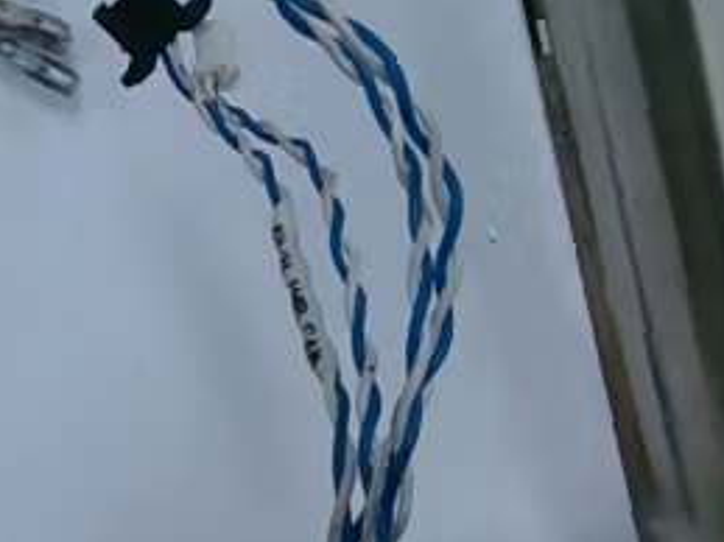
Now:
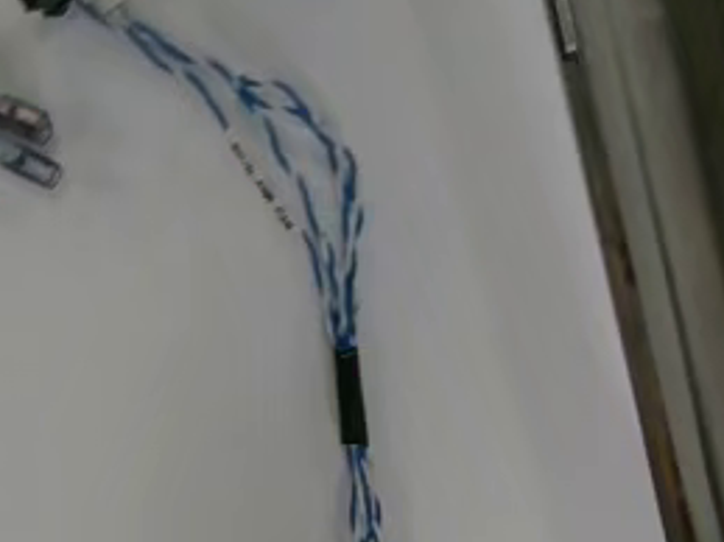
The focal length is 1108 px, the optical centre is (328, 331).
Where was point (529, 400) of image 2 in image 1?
[493, 300]
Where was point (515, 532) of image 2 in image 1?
[480, 422]
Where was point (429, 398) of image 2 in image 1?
[403, 296]
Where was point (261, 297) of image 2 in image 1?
[254, 202]
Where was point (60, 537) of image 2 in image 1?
[65, 425]
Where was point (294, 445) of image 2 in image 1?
[282, 339]
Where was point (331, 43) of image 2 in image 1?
out of view
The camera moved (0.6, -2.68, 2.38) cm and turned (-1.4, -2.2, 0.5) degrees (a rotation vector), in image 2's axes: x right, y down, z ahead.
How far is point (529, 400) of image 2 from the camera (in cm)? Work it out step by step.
In image 1: (493, 300)
Lens distortion: small
Corrected for the turn = (493, 300) rotated by (1.4, 2.2, -0.5) degrees = (537, 271)
Parallax in y = 271 − 400 = -129 px
Pixels from centre = 271 − 331 = -60 px
Depth = (focal length × move down − pixels from centre × move ahead) / parallax = (1108 × (-2.68) − (-60) × 2.38) / (-129) = (-2969.44 − (-142.8)) / (-129) = -2826.64 / (-129) = 21.9 cm
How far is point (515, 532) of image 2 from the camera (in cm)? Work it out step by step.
In image 1: (480, 422)
Lens distortion: small
Corrected for the turn = (480, 422) rotated by (1.4, 2.2, -0.5) degrees = (524, 394)
Parallax in y = 394 − 532 = -138 px
Pixels from centre = 394 − 331 = 63 px
Depth = (focal length × move down − pixels from centre × move ahead) / parallax = (1108 × (-2.68) − 63 × 2.38) / (-138) = (-2969.44 − 149.94) / (-138) = -3119.38 / (-138) = 22.6 cm
